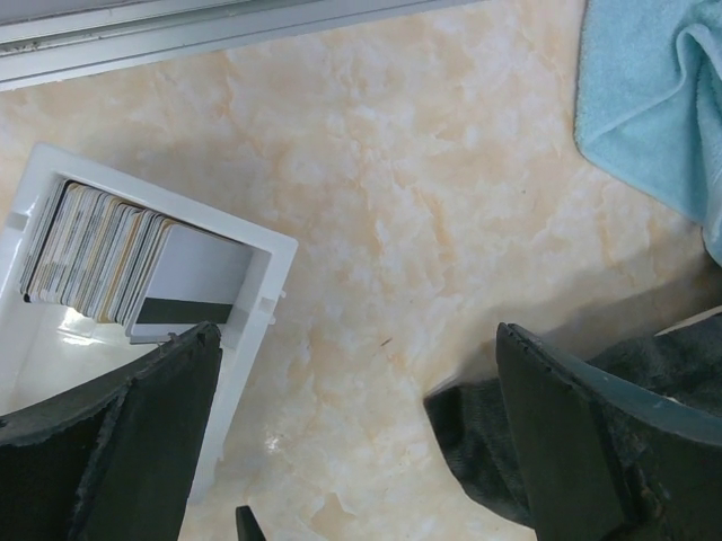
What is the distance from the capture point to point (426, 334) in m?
0.35

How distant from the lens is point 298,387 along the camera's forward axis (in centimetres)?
32.9

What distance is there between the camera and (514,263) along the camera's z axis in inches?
14.55

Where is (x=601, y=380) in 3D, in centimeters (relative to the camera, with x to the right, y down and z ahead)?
(4.8, 2.2, 9.8)

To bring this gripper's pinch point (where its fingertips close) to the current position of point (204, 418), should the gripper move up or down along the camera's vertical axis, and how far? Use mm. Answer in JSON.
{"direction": "down", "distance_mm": 21}

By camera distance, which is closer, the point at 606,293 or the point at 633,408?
the point at 633,408

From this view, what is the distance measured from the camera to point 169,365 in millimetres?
108

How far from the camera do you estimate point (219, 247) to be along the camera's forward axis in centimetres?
25.3

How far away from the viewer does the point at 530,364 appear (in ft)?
0.39

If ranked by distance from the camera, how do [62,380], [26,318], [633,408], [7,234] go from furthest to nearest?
[62,380]
[26,318]
[7,234]
[633,408]

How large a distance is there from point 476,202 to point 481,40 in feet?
0.37

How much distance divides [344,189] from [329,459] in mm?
188

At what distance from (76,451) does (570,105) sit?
15.29 inches

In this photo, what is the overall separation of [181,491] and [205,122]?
232 mm

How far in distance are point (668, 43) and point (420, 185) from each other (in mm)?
226

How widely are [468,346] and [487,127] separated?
0.16m

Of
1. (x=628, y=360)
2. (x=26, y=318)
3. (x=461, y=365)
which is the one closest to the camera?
(x=26, y=318)

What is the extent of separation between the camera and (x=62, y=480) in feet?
0.23

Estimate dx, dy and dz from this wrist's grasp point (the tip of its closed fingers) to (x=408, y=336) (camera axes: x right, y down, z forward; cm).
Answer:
(3.6, 2.8, 20.1)

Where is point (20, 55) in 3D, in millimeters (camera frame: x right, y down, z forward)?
(-184, -116, 257)

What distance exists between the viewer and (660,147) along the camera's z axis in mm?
389

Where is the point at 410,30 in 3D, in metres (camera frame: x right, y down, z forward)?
(0.032, -0.159, 0.323)

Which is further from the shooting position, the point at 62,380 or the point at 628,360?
the point at 628,360

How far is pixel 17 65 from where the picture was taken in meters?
0.26

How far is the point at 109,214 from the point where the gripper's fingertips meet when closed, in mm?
134

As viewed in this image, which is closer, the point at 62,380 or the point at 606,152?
the point at 62,380

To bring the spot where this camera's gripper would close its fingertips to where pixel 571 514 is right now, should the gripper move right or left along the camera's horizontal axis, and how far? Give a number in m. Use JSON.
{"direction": "right", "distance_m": 0.044}
